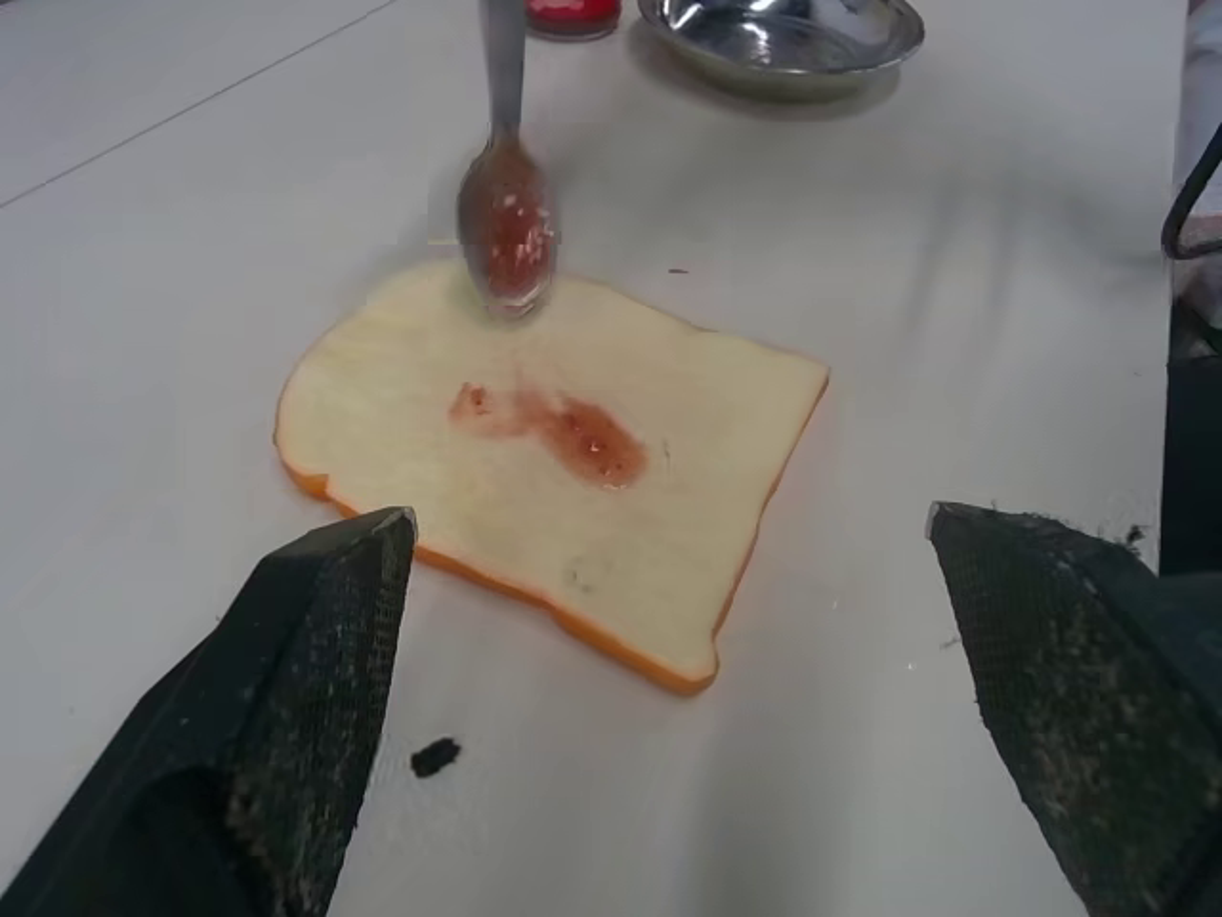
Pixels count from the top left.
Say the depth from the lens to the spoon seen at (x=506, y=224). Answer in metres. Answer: 0.207 metres.
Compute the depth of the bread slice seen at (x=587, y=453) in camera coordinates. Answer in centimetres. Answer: 20.1 centimetres.
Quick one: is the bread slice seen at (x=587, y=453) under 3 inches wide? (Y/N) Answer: N.
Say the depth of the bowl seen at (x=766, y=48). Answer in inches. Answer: 14.8 inches.
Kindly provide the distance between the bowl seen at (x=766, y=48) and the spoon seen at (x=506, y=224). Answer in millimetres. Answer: 246 millimetres.
